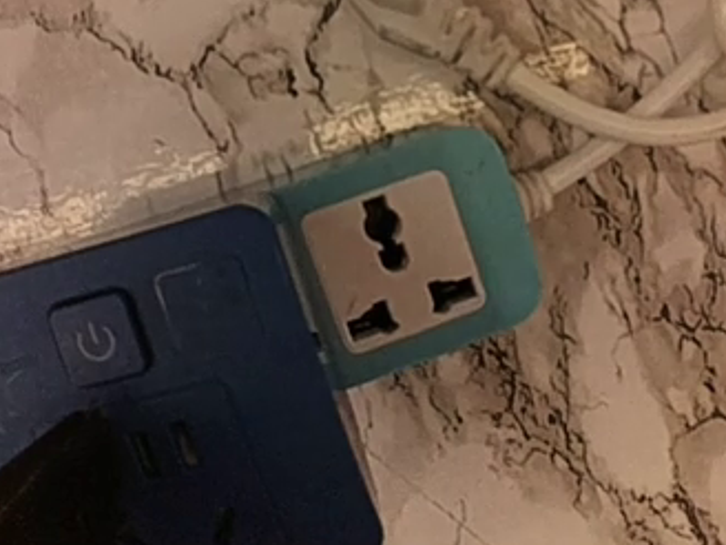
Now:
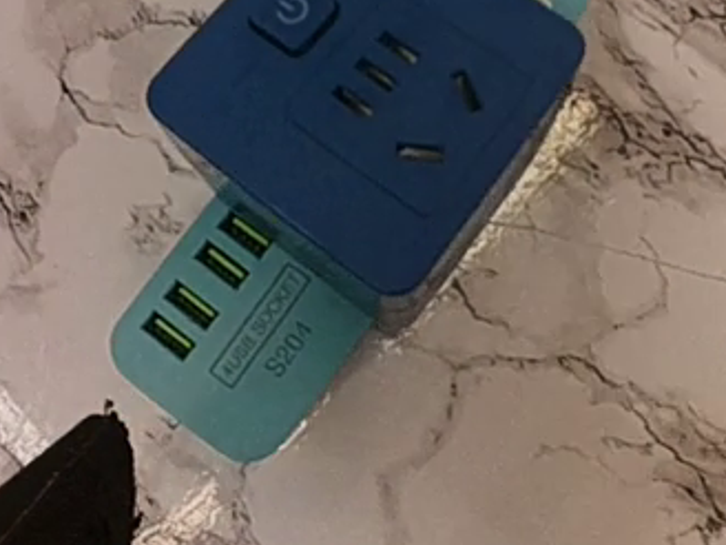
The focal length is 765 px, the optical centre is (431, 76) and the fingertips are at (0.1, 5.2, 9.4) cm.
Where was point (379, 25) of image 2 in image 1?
[181, 409]
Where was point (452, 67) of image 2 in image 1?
[225, 496]
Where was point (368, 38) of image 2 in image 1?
[161, 417]
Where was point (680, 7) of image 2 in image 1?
[654, 300]
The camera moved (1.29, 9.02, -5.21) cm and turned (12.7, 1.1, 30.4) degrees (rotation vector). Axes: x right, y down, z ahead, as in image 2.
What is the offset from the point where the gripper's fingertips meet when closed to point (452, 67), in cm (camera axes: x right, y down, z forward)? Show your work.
Match in image 1: (225, 496)
Lens distortion: too large to triangulate
Depth by eye ≈ 13.1 cm
Right of the camera = (x − centre x) × depth ÷ focal length = (452 − 431) × 13.1 ÷ 765 = 0.4 cm
Down from the camera = (y − centre y) × depth ÷ focal length = (67 − 76) × 13.1 ÷ 765 = -0.2 cm
Offset = (right, down, depth) − fingertips = (0.4, -0.2, 13.1) − (0.1, 5.2, 9.4) = (0.3, -5.4, 3.7) cm
Would the fingertips close on that exact spot? no
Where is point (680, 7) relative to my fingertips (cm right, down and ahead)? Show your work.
Match in image 1: (654, 300)
Lens distortion: large, but it has little effect on this depth
Corrected for the turn = (654, 300) rotated by (-12.7, -1.1, -30.4) degrees = (788, 333)
Parallax in y = 333 − 7 = 326 px
Pixels from centre = 333 − 76 = 257 px
Depth = (focal length × move down − pixels from centre × move ahead) ÷ parallax = (765 × 9.02 − 257 × (-5.21)) ÷ 326 = (6900.3 − (-1338.97)) ÷ 326 = 8239.27 ÷ 326 = 25.3 cm
Right of the camera ≈ 8.6 cm
Down from the camera ≈ -2.4 cm
Offset = (right, down, depth) − fingertips = (8.6, -2.4, 25.3) − (0.1, 5.2, 9.4) = (8.5, -7.6, 15.9) cm
Would the fingertips close on that exact spot? no
